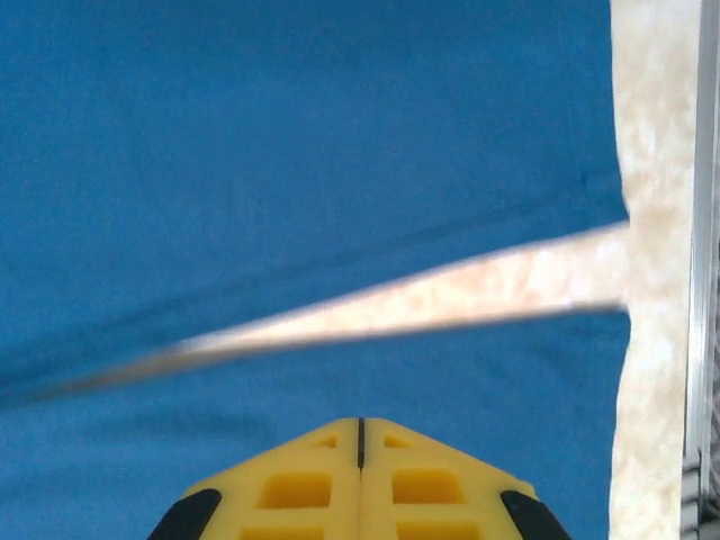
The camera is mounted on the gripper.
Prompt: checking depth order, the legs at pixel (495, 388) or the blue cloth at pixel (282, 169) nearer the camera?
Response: blue cloth

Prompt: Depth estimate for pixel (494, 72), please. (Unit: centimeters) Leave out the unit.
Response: 22.1

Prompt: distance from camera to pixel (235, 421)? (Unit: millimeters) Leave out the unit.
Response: 230

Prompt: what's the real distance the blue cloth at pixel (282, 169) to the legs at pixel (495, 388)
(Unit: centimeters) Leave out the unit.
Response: 17.5

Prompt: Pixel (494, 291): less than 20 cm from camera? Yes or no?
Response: no

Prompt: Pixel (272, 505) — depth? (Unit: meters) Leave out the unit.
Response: 0.070

